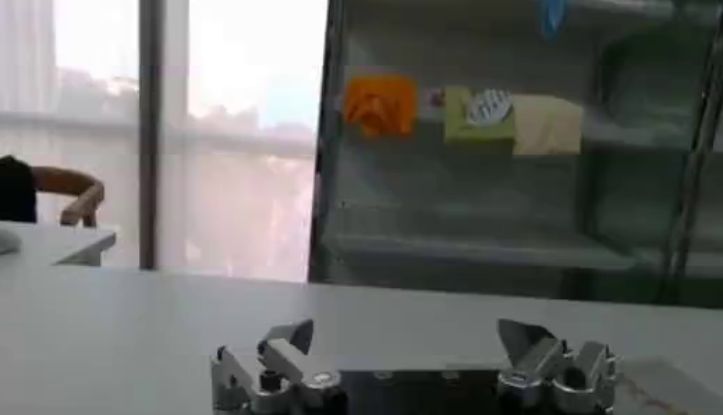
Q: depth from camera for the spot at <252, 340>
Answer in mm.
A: The camera is 512 mm from the spot at <252, 340>.
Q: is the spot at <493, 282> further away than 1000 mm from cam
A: Yes
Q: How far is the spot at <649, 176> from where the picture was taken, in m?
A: The camera is 1.278 m from the spot at <649, 176>.
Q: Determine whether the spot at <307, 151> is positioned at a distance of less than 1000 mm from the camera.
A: No
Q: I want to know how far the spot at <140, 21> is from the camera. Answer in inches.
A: Close to 67.9 in.
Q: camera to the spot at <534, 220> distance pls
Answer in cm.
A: Close to 163.1 cm.
